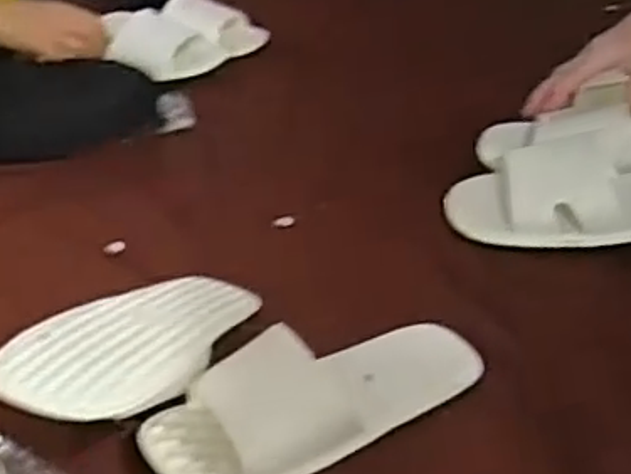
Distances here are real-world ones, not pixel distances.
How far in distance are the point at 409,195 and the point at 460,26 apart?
1.795ft

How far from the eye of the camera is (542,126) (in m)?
0.939

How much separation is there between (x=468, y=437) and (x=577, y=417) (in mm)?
73

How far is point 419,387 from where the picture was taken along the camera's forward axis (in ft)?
2.115

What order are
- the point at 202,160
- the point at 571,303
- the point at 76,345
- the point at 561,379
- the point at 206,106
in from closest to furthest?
the point at 76,345 → the point at 561,379 → the point at 571,303 → the point at 202,160 → the point at 206,106

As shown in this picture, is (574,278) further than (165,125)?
No

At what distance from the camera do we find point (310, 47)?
4.037ft

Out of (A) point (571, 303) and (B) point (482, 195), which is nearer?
(A) point (571, 303)

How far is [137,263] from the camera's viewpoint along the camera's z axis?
2.686 ft

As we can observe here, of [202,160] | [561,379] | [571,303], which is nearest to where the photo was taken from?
[561,379]

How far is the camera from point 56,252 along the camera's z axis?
2.658 ft

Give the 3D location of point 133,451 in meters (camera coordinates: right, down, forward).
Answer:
(-0.116, 0.138, 0.620)

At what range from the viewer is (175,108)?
1048 mm

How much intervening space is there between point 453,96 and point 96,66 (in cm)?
40.8

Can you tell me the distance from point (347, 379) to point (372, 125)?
17.21 inches

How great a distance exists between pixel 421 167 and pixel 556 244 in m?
0.189

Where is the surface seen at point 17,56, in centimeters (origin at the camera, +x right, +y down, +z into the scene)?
(-34.0, -20.6, 112.4)

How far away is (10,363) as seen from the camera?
0.594 metres

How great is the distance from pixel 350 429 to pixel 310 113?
19.26 inches

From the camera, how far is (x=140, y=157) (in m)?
0.933

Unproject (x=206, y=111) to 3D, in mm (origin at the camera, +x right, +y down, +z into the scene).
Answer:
(-116, -133, 1031)

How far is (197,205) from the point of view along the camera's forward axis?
0.877 m

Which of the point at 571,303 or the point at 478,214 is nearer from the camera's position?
the point at 571,303
